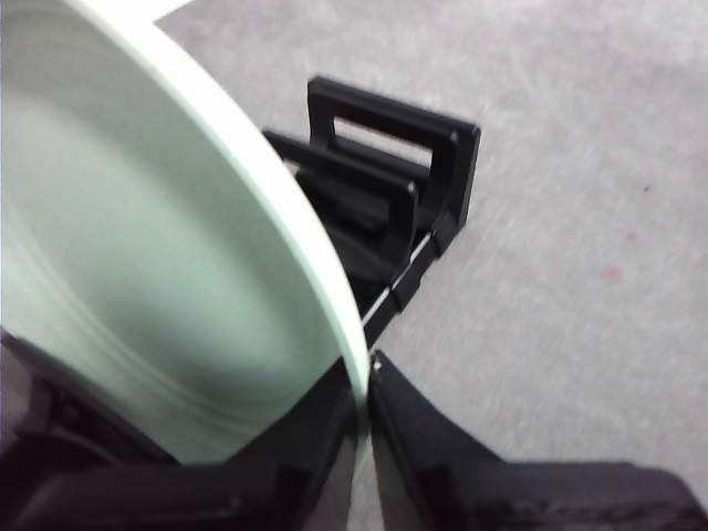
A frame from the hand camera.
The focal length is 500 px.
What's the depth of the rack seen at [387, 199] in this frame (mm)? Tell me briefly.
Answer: 282 mm.
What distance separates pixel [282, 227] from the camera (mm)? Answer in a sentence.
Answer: The camera is 91 mm from pixel [282, 227].
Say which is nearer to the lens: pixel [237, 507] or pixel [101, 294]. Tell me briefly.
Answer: Should be pixel [237, 507].
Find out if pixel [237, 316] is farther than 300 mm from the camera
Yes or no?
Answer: no
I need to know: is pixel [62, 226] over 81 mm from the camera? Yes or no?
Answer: yes
